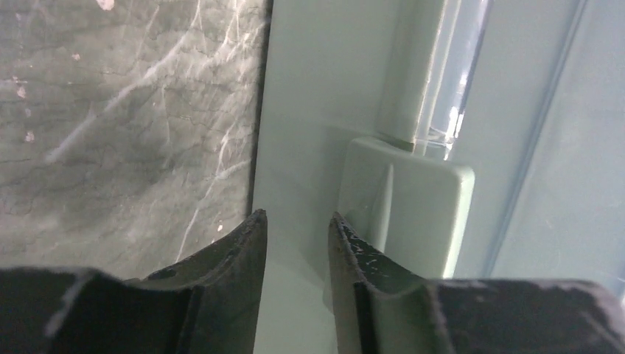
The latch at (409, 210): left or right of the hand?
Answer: right
